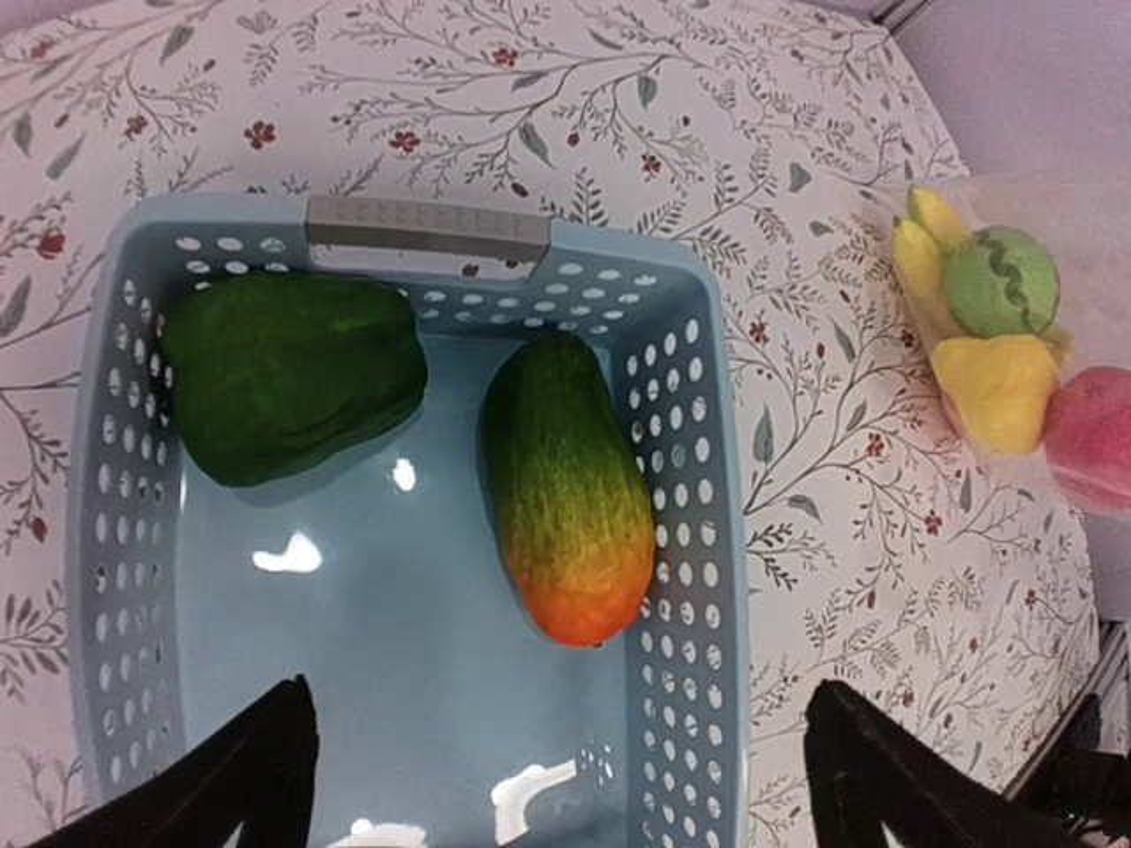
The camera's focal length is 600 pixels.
What's the span of the green-orange mango along its longest direction in m? Reply in plain English.
Probably 0.116 metres.
How far into the scene is the green-orange mango, counting from the camera in m? Reply in plain English.
Somewhere near 0.208 metres.
How wide should I open the fingers to get around the green-orange mango in m? Reply in plain English.
It's about 0.057 metres across.
